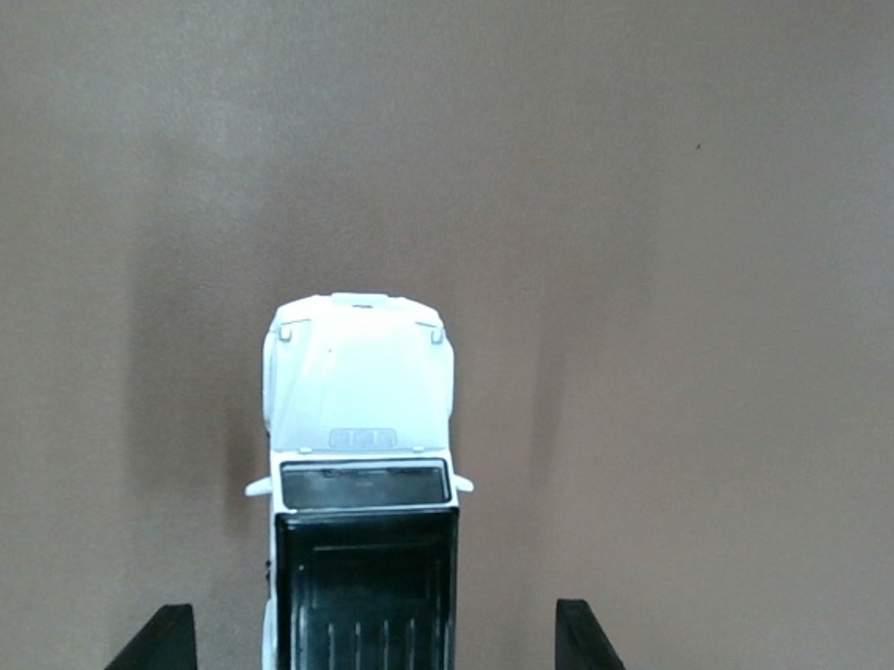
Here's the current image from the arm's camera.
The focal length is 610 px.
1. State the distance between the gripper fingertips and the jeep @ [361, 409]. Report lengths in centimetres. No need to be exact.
6
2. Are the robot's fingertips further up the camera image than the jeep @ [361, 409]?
no
